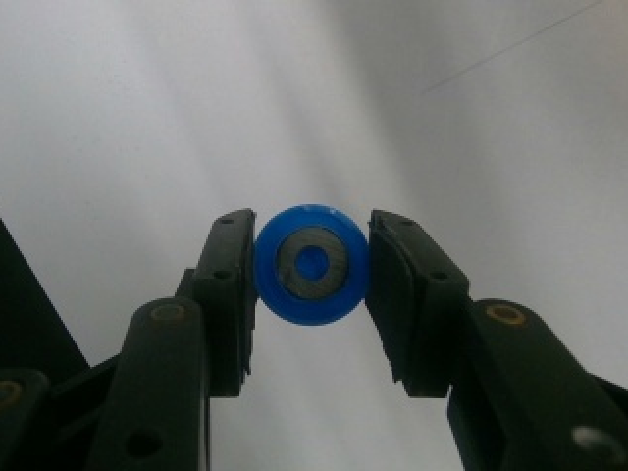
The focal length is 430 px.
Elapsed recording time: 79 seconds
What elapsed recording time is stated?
The stated elapsed recording time is 79 seconds.
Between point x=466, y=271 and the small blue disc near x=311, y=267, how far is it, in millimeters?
Just about 157 mm.
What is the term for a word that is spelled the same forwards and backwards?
Such a word is called a palindrome.
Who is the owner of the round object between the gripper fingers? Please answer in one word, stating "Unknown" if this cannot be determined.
Unknown
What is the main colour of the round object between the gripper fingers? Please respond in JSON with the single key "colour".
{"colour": "blue"}
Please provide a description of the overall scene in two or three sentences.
Two dark gripper fingers hold a round blue object with a grey ring around its blue centre. Behind them is a pale, mostly plain surface with soft shadows and a thin dark line towards the upper right. A dark area is visible at the left edge.
